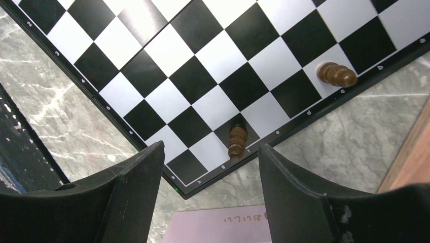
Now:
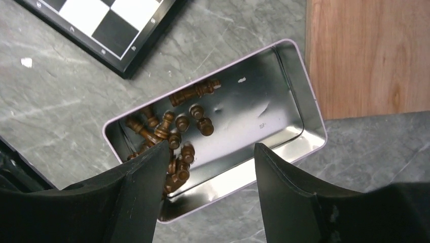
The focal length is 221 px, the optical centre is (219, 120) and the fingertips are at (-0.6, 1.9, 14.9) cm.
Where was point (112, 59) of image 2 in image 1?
[179, 184]
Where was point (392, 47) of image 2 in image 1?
out of view
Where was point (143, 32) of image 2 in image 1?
[211, 173]
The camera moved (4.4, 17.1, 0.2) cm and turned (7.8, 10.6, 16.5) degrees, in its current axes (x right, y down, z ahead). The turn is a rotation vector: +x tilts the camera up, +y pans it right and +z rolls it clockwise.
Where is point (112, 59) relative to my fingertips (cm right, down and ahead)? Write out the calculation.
In image 1: (179, 184)
Lens distortion: small
With the camera's turn undone = (179, 184) rotated by (-7.8, -10.6, -16.5) degrees = (159, 238)
Parallax in y = 238 - 59 = 179 px
Pixels from centre = 238 - 120 = 118 px
Depth = (focal length * move down - pixels from centre * move ahead) / parallax = (221 * 17.1 - 118 * 0.2) / 179 = (3779.1 - 23.6) / 179 = 3755.5 / 179 = 21.0 cm
Right of the camera = (x - centre x) * depth / focal length = (112 - 219) * 21.0 / 221 = -10.2 cm
Down from the camera = (y - centre y) * depth / focal length = (59 - 120) * 21.0 / 221 = -5.8 cm
Offset = (right, down, depth) - fingertips = (-10.2, -5.8, 21.0) - (-0.6, 1.9, 14.9) = (-9.6, -7.7, 6.1) cm
Between the fingers? no
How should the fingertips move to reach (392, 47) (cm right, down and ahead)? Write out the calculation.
In image 1: out of view, so can't triangulate
Depth by eye: about 24.9 cm
Right of the camera: about 19.8 cm
Down from the camera: about -8.4 cm
Offset = (right, down, depth) - fingertips = (19.8, -8.4, 24.9) - (-0.6, 1.9, 14.9) = (20.4, -10.3, 10.0) cm
Between the fingers? no
